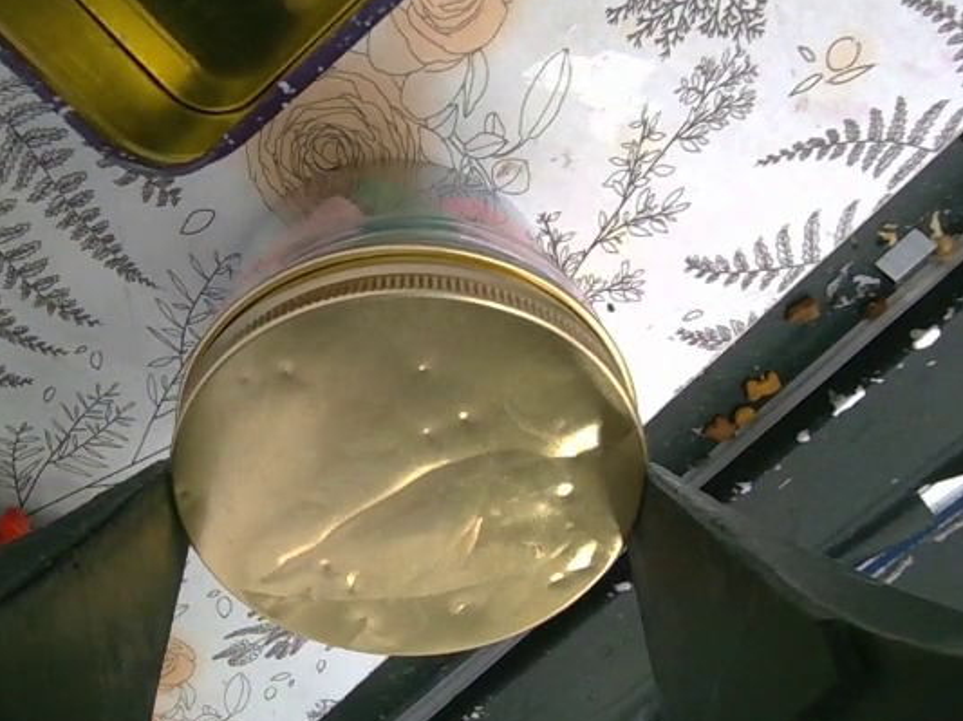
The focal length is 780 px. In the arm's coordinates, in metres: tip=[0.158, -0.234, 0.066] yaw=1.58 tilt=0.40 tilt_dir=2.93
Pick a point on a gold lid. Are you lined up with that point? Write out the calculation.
Gold lid: pixel (409, 443)
Spot straight below the gripper: (409, 476)
Gap right in the picture ≈ -0.001 m
Gap up in the picture ≈ 0.019 m
Picture right, in the arm's axes = (cos(yaw), sin(yaw)) = (cos(1.58), sin(1.58)) = (-0.009, 1.000)
Picture up, in the arm's axes = (-sin(yaw), cos(yaw)) = (-1.000, -0.009)
Move = gap right * picture right + gap up * picture up = -0.001 * (-0.009, 1.000) + 0.019 * (-1.000, -0.009) = (-0.019, -0.001) m
Target = tip + move = (0.158, -0.234) + (-0.019, -0.001) = (0.139, -0.235) m
Distance to move = sqrt((-0.019)^2 + (-0.001)^2) = 0.019 m
Lined up (within 0.02 m)? 0.019 < 0.02, so yes
